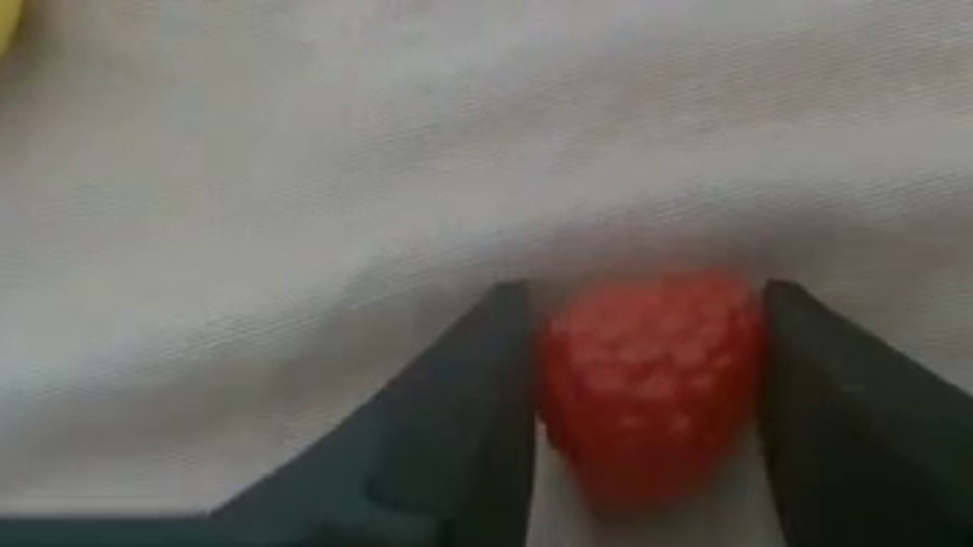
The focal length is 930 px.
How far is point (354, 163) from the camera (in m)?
0.123
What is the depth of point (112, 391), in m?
0.119
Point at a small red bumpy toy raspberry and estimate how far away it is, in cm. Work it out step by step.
Location: (655, 343)
Edge pixels: (654, 280), (654, 505)
Apparent size = 505 − 280 = 225 px
Physical size ≈ 2.4 cm
Depth = focal length × physical size / apparent size = 930 × 2.4 / 225 = 9.9 cm
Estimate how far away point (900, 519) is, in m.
0.068
